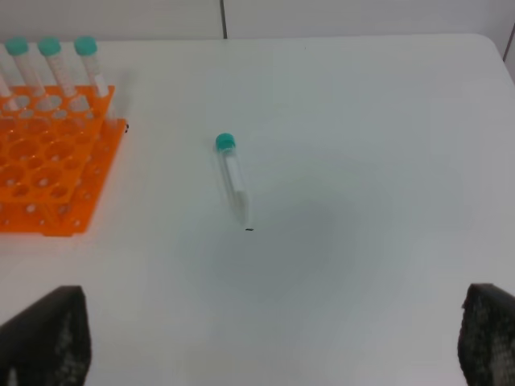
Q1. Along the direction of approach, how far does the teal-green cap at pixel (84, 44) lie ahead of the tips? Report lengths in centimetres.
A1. Looks like 40.3 centimetres.

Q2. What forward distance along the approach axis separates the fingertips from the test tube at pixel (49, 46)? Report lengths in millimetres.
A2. 398 millimetres from the fingertips.

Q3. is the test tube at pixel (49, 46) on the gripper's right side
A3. No

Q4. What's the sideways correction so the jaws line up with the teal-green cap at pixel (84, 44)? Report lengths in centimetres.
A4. Estimate: 17.1 centimetres to the left.

